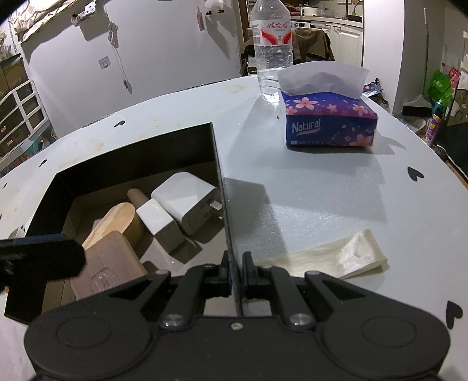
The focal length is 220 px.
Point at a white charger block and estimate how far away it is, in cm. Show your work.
Pixel: (189, 199)
Endpoints: (171, 215), (206, 181)
Size in pixels = sqrt((206 - 171)^2 + (215 - 181)^2) = 49 px
True size: about 4.3 cm
Distance = focal length * true size / size in pixels = 220 * 4.3 / 49 = 19.3 cm
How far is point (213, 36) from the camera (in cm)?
79.2
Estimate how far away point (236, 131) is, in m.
0.30
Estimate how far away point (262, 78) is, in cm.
33.9
